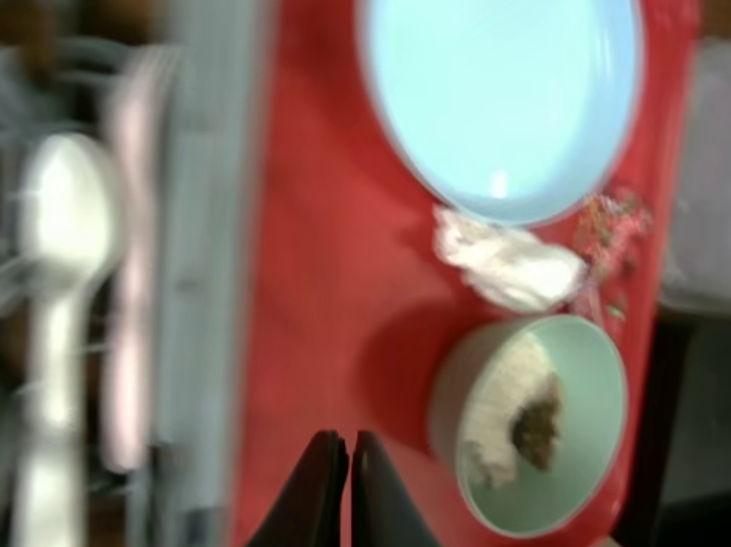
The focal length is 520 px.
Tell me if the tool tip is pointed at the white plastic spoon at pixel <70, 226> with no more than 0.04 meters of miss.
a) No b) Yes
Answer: a)
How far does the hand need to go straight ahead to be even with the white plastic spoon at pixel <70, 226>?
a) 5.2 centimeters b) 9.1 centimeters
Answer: b)
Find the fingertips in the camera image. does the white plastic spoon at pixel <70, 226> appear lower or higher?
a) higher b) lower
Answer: a)
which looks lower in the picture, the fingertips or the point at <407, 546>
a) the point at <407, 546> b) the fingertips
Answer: a)
